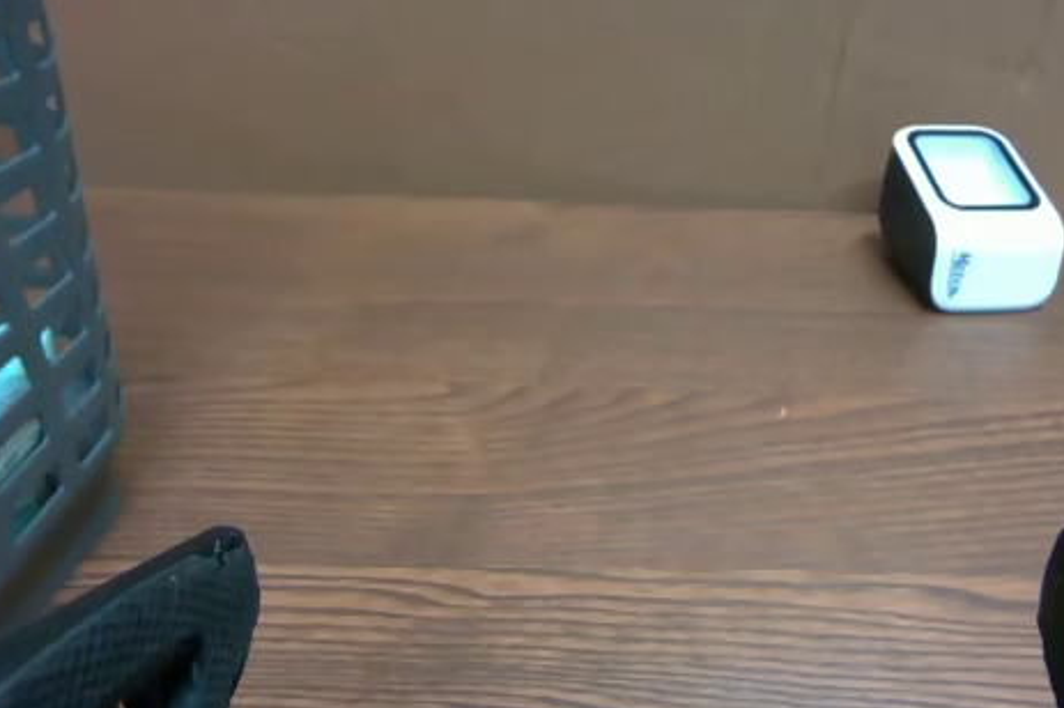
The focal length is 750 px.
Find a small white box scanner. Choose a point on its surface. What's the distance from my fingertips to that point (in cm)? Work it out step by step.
Where the fingertips would meet: at (629, 569), depth ≈ 9.5 cm
Small white box scanner: at (968, 214), depth ≈ 47.3 cm
Ahead = object depth − fingertip depth = 47.3 − 9.5 = 37.8 cm
Right of the fingertips ≈ 21.2 cm
Down from the fingertips ≈ -9.1 cm
Straight-line distance = √(ahead² + right² + down²) = √(37.8² + 21.2² + (-9.1)²) = 44.3 cm
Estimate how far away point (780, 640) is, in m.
0.277
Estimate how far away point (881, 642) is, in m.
0.278
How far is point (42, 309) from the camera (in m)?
0.231
